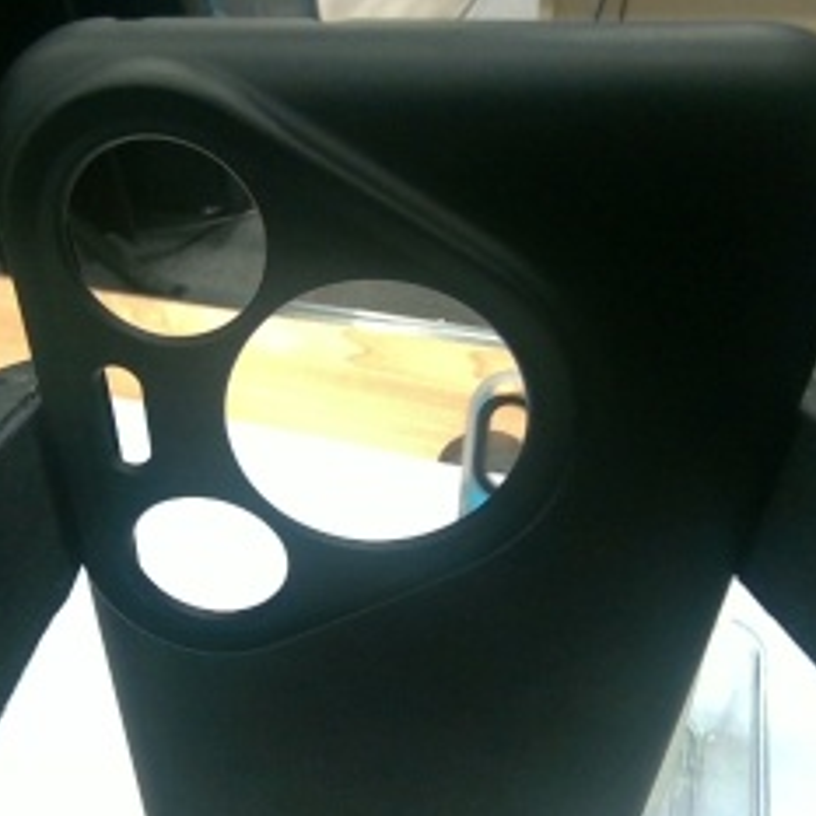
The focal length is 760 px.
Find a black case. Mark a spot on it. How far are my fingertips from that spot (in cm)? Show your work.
Where the fingertips would meet: at (398, 453), depth ≈ 11.2 cm
Black case: at (604, 176), depth ≈ 6.5 cm
Ahead = object depth - fingertip depth = 6.5 - 11.2 = -4.7 cm
Right of the fingertips ≈ 1.4 cm
Down from the fingertips ≈ -2.7 cm
Distance = √(ahead² + right² + down²) = √((-4.7)² + 1.4² + (-2.7)²) = 5.6 cm
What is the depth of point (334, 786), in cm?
10.1
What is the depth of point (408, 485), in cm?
35.8
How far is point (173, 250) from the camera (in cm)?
166.3
